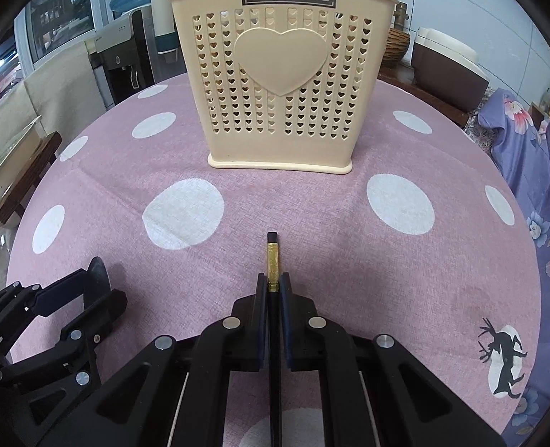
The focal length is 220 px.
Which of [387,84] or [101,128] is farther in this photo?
[387,84]

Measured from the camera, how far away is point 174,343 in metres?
0.064

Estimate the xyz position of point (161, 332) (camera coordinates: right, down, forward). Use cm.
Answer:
(-6.9, 6.6, 10.9)

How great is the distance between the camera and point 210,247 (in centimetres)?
14.4

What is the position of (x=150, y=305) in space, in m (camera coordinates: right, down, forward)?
(-0.080, 0.053, 0.118)

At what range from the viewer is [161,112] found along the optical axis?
27.6 cm

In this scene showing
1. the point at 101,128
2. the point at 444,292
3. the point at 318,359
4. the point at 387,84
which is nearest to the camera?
the point at 318,359

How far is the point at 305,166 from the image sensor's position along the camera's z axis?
0.607 feet

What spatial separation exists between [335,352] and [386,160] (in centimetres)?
20.0

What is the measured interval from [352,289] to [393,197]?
96mm

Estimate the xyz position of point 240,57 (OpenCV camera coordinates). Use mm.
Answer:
(-21, -104, 109)

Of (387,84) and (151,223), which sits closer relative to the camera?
(151,223)

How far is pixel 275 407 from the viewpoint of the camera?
0.083 m

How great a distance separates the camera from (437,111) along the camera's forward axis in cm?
31.7

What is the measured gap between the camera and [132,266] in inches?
5.26

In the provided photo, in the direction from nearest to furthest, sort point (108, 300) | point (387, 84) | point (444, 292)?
point (108, 300)
point (444, 292)
point (387, 84)

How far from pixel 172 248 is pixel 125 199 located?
84mm

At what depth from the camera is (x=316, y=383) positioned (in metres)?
0.095

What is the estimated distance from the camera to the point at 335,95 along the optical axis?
0.424 feet

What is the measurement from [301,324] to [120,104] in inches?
20.49

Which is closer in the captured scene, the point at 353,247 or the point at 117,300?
the point at 117,300
